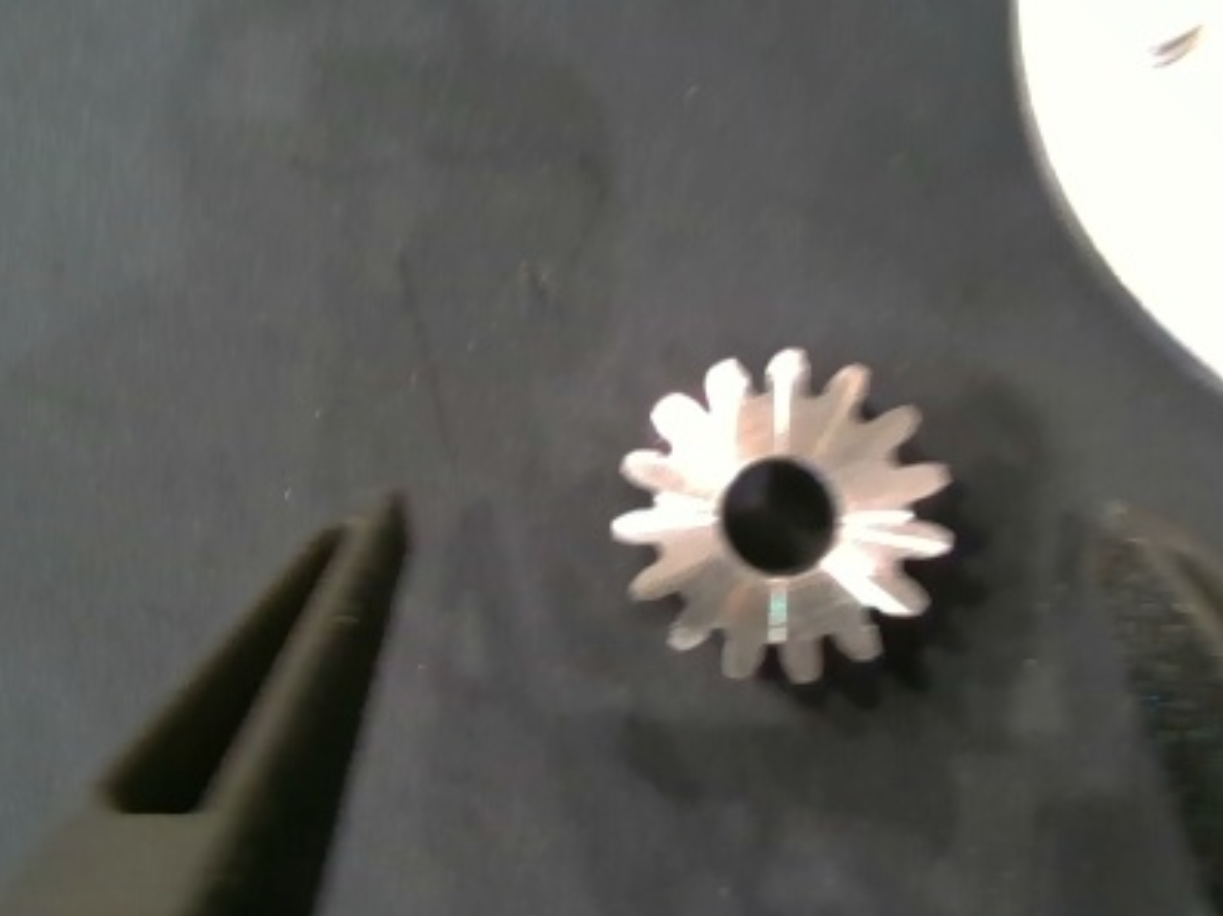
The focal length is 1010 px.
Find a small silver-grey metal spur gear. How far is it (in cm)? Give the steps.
Location: (822, 570)
Opposite edges: (708, 372), (850, 657)
Span in the image = √((850 − 708)² + (657 − 372)²) = 318 px
Real span ≈ 4.7 cm
Depth = focal length × real span / span in the image = 1010 × 4.7 / 318 = 14.9 cm
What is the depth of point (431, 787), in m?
0.162
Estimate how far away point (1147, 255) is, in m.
0.142
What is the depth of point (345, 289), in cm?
15.8
